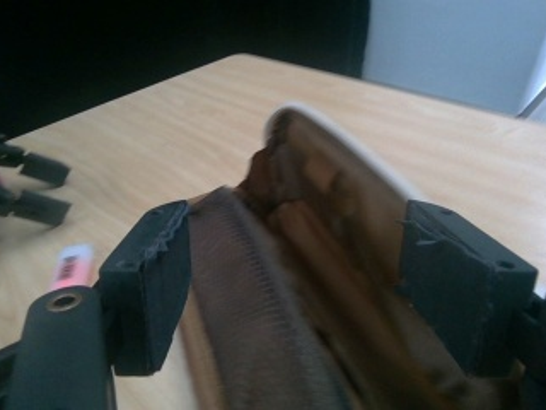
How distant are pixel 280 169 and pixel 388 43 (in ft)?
5.938

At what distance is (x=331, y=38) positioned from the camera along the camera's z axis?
1425 mm

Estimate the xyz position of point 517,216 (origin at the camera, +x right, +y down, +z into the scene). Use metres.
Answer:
(0.199, 0.009, 0.304)

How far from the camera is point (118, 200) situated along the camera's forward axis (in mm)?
351

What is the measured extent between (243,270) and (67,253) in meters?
0.155

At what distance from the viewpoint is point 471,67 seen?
5.371 ft

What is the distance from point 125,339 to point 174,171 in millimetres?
331

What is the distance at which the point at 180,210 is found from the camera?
9.2 centimetres

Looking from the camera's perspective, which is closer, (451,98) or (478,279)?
(478,279)

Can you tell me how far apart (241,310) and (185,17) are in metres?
1.047

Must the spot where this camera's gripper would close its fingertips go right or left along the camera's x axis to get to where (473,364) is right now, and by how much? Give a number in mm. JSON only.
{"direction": "right", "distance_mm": 33}

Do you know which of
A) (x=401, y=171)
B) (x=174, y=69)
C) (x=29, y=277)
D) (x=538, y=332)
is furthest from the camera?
(x=174, y=69)

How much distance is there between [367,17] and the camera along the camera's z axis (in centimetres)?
181.1

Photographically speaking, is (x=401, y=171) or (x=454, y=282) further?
(x=401, y=171)

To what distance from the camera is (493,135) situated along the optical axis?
1.335 ft

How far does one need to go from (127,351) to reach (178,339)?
0.574 feet

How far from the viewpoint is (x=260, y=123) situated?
461 mm

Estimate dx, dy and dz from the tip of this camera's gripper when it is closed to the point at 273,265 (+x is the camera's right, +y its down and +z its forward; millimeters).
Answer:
(-6, 27, 92)

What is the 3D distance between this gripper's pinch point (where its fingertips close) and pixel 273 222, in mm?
184

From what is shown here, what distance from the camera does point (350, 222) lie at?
209 millimetres

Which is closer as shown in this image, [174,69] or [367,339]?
[367,339]

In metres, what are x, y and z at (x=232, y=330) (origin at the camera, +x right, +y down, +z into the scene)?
(-0.021, 0.065, 0.190)

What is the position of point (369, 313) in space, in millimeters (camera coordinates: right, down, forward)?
(56, 63, 215)

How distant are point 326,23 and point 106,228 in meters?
1.342

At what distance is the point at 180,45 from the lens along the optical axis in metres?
1.043

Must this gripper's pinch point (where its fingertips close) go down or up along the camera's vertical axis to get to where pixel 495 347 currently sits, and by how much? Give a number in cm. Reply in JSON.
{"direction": "down", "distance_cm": 2.1}

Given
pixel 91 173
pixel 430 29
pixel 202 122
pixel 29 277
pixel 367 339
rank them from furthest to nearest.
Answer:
1. pixel 430 29
2. pixel 202 122
3. pixel 91 173
4. pixel 29 277
5. pixel 367 339
